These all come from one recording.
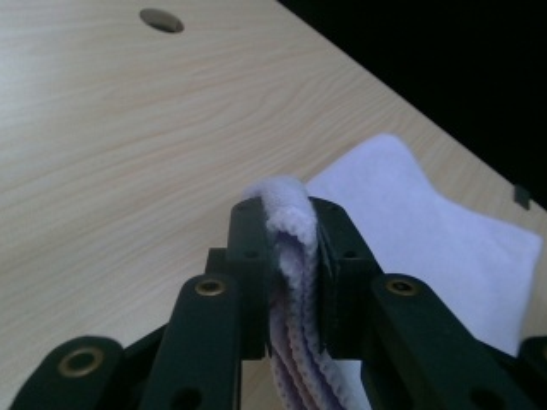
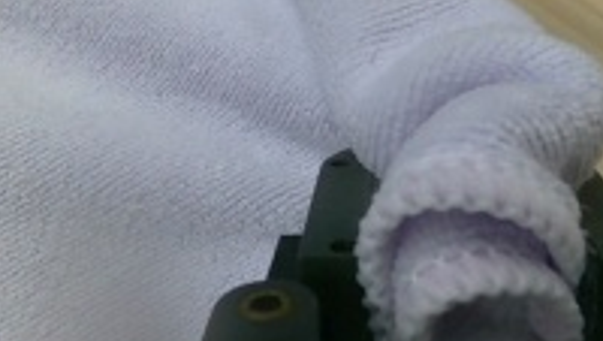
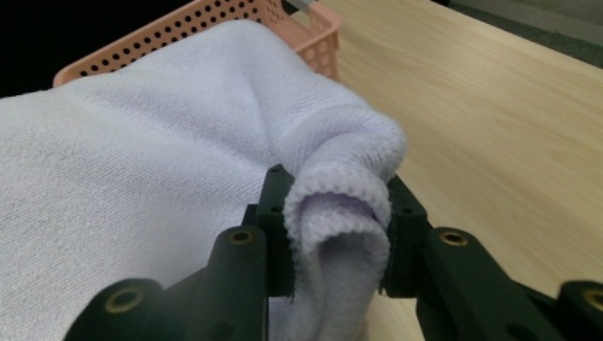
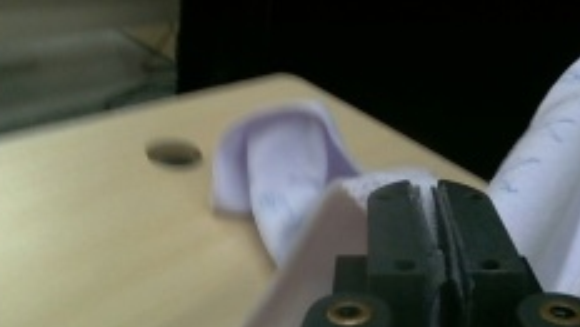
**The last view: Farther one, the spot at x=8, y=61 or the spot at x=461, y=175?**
spot at x=8, y=61

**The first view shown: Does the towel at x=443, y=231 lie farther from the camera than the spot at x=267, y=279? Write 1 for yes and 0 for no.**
1

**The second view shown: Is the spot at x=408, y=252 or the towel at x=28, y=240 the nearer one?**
spot at x=408, y=252

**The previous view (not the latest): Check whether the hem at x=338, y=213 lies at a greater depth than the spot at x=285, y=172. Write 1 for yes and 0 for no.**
0

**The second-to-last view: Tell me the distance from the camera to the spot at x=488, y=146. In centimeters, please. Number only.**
27.4

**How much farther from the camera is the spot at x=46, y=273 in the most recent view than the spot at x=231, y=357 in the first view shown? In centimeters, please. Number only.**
32.0

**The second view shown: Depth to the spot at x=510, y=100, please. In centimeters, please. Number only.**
8.6

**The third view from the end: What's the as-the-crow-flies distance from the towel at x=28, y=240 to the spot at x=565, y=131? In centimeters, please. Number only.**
9.4

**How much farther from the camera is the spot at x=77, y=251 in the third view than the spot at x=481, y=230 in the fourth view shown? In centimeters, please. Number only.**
2.7

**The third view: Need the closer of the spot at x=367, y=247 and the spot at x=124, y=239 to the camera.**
spot at x=367, y=247

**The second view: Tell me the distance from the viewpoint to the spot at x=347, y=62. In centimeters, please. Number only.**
12.7

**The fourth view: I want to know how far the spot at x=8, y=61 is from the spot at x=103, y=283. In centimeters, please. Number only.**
179.7

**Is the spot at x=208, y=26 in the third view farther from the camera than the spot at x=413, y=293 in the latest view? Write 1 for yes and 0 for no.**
1

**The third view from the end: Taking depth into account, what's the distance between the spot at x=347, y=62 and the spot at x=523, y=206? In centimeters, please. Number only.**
6.4

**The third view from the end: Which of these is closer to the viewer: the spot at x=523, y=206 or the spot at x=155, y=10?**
spot at x=523, y=206

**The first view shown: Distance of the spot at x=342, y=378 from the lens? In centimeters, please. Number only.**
9.6

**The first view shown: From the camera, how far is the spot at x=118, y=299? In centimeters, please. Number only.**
19.9

